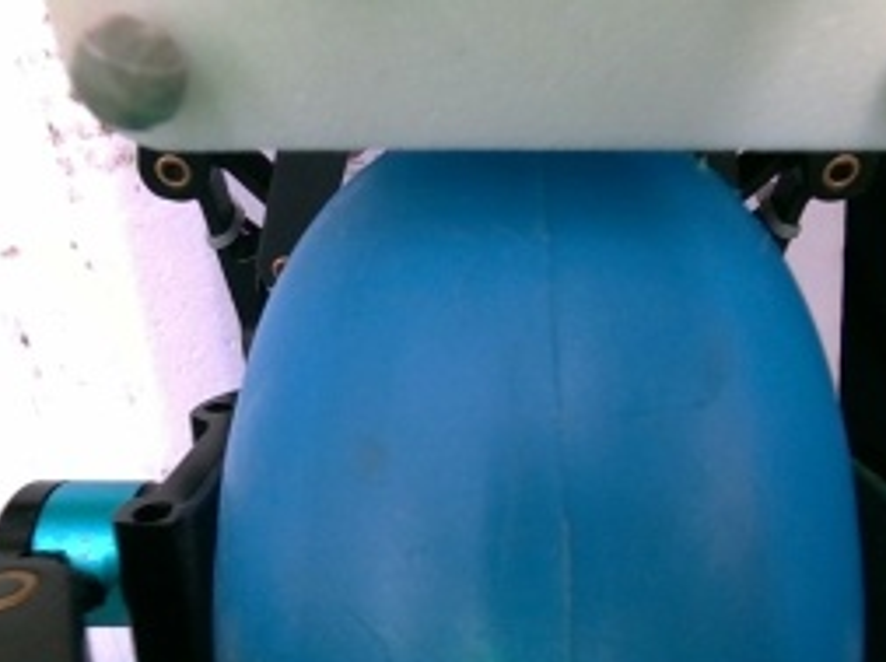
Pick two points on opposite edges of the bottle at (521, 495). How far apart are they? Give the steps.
Real size ≈ 5.9 cm
Edges: (222, 495), (852, 495)
Apparent size = 852 − 222 = 630 px
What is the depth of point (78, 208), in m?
0.262
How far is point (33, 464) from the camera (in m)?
0.295
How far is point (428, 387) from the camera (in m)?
0.065
